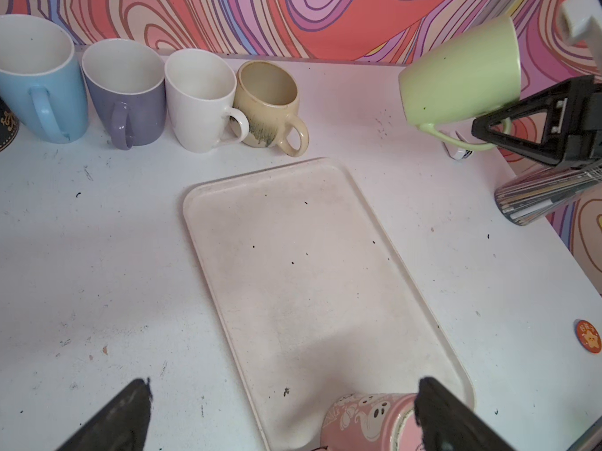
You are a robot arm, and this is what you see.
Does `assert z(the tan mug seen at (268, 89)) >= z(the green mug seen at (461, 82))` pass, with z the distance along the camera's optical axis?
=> Yes
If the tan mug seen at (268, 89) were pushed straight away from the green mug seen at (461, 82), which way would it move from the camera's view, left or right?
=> Left
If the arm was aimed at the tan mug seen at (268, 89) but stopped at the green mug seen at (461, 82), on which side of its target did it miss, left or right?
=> Right
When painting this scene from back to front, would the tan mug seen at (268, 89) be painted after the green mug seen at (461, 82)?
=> No
